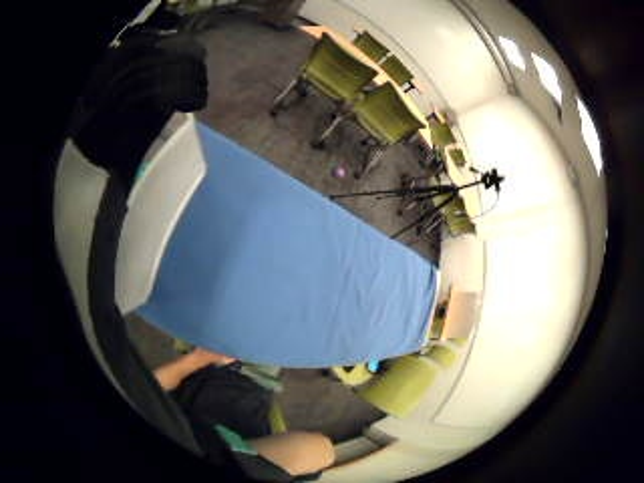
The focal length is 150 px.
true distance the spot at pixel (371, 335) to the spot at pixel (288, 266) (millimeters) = 378
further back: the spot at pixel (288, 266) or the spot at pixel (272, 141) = spot at pixel (272, 141)
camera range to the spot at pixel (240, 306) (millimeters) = 265
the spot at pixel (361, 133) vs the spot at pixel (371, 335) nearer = spot at pixel (371, 335)
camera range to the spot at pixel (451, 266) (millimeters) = 2099
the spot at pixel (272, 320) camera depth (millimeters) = 295
